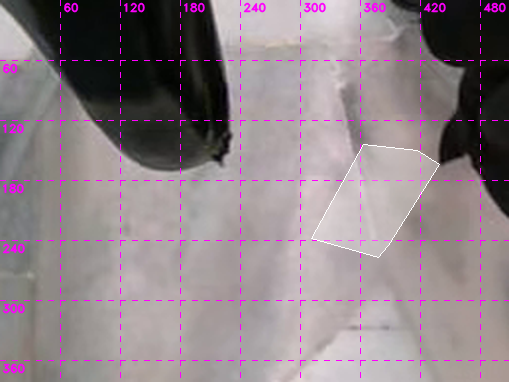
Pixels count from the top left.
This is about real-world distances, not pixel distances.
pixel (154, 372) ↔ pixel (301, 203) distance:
0.186 metres
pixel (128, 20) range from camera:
0.067 metres
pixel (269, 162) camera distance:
0.654 metres
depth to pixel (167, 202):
0.668 metres
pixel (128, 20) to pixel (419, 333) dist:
0.617 metres
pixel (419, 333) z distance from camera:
0.650 metres
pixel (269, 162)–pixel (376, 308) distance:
0.151 metres
